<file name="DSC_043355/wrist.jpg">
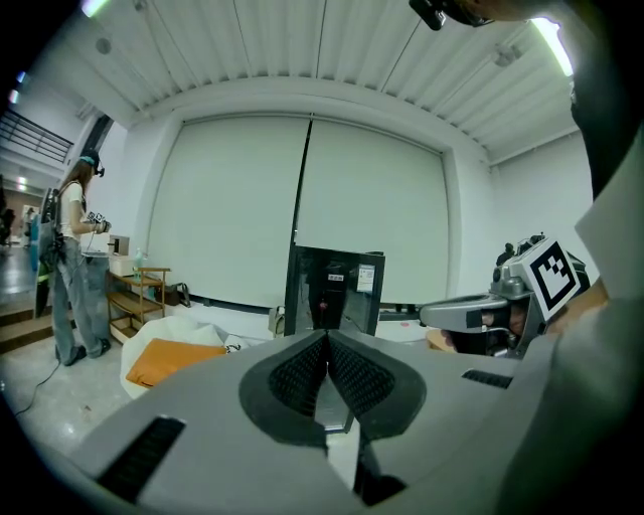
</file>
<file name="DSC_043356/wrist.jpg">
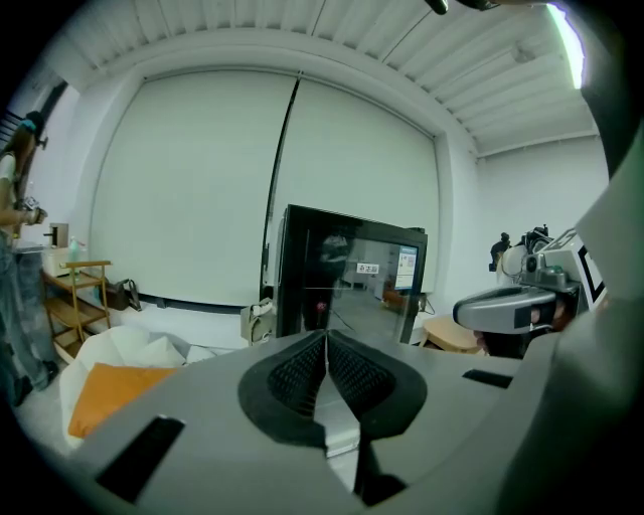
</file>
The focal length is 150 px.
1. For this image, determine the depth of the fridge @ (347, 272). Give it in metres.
Approx. 0.30 meters
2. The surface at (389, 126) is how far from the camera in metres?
Approx. 1.23 meters
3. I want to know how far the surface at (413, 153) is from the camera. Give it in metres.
Approx. 1.33 meters
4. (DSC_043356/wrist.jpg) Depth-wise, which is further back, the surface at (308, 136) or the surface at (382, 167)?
The surface at (382, 167)
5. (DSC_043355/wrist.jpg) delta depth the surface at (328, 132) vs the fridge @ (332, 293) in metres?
Approx. 0.83 meters
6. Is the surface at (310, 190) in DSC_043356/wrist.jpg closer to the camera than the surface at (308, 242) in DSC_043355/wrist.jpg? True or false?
True
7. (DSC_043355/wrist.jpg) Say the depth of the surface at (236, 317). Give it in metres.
Approx. 1.25 meters
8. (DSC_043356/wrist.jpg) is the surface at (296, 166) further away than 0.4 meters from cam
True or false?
True
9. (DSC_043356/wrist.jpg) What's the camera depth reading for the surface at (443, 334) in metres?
Approx. 0.89 meters
